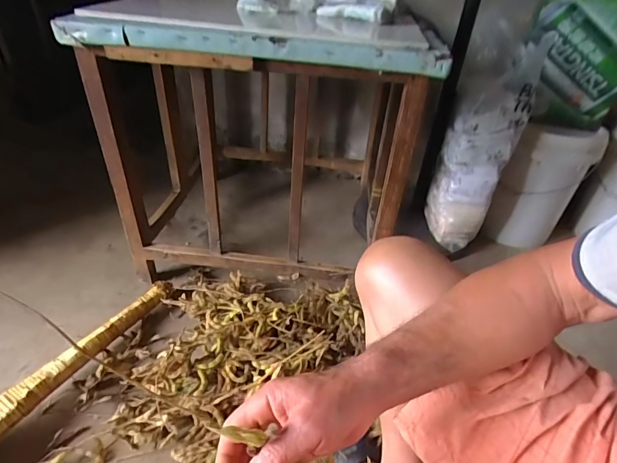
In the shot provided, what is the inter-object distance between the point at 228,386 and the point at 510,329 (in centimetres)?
58.1

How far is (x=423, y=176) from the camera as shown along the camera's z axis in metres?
1.27

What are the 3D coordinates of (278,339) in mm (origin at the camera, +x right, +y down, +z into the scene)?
(-63, 226, 819)

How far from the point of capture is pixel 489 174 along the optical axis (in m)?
1.10

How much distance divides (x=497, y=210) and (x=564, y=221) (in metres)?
0.29

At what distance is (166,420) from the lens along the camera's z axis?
2.252 feet

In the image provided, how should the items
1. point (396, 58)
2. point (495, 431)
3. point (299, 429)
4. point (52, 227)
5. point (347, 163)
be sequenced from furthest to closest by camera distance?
point (347, 163)
point (52, 227)
point (396, 58)
point (495, 431)
point (299, 429)

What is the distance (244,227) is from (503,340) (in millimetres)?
964

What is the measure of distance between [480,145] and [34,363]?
1.21 metres

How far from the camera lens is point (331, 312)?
0.90m

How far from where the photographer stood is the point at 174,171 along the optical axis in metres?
1.21

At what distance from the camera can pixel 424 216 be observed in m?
1.33

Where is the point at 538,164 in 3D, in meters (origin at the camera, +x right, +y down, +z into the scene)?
(0.673, -0.195, 1.144)

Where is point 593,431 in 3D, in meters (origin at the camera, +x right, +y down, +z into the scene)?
(0.271, 0.191, 0.372)

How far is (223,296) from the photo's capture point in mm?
947

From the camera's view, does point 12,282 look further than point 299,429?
Yes

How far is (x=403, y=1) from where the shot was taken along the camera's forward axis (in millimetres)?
911

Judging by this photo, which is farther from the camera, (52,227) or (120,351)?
(52,227)

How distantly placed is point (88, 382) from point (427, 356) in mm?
704

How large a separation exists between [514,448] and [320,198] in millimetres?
1190

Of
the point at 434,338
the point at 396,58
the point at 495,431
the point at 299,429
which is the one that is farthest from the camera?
the point at 396,58

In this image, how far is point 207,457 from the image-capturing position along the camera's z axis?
2.228 ft

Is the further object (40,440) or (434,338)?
(40,440)
